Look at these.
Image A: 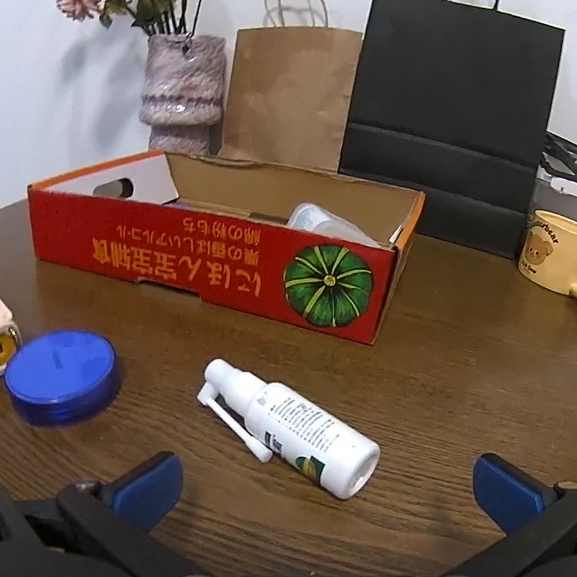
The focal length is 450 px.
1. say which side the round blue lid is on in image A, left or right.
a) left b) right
a
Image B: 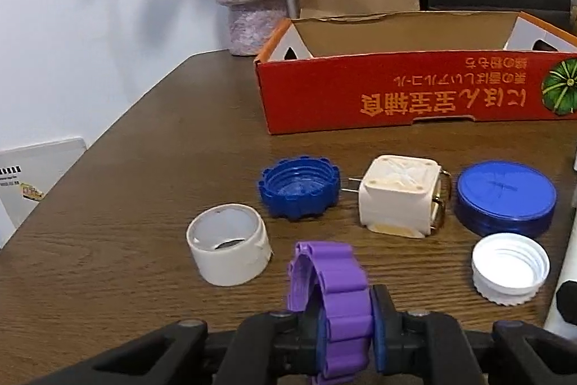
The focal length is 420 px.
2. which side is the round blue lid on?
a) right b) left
a
